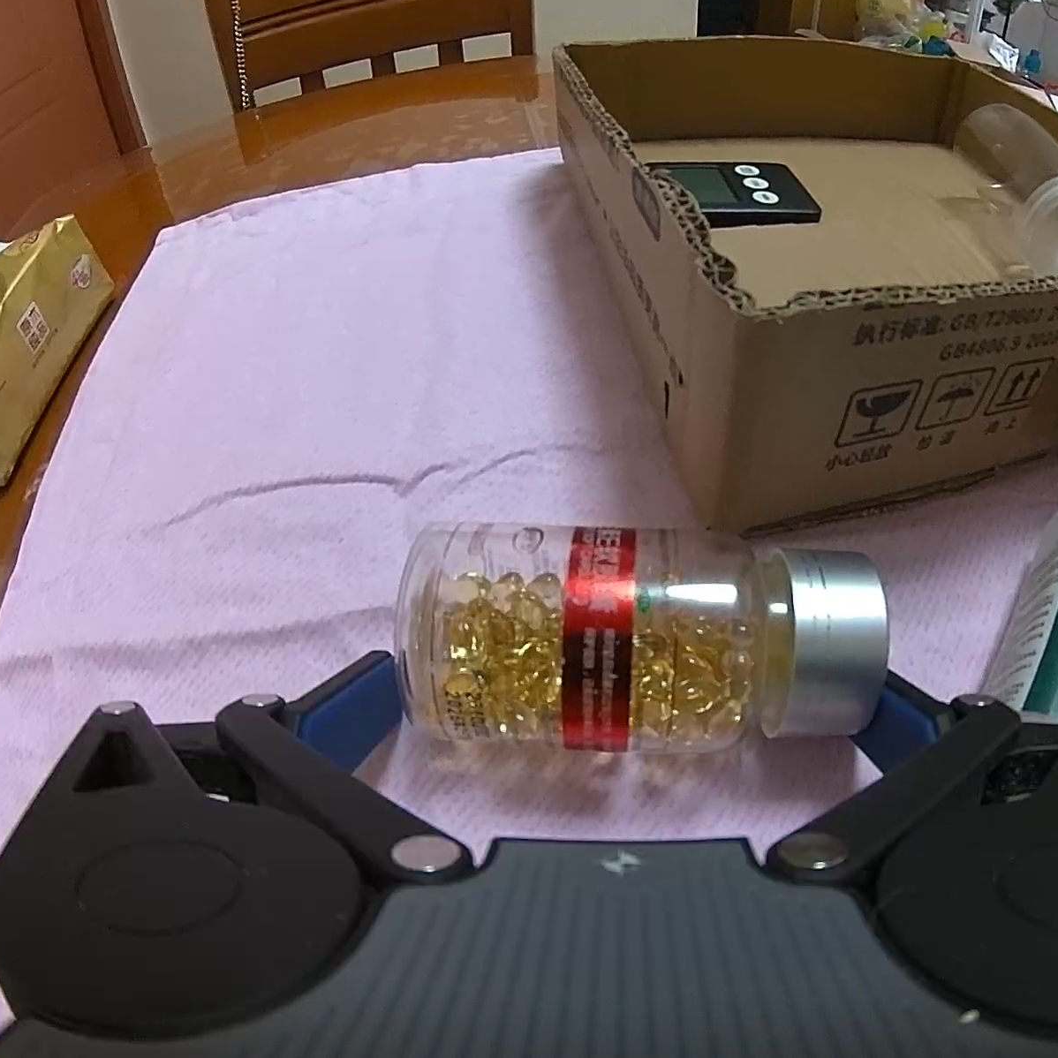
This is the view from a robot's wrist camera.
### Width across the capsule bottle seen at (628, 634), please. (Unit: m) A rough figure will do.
0.04 metres wide.

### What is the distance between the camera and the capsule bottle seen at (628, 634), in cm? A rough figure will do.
I'd estimate 11 centimetres.

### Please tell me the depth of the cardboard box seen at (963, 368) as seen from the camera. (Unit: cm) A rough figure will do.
14 centimetres from the camera.

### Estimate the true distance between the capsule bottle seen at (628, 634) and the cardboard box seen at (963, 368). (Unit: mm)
About 100 millimetres, straight-line.

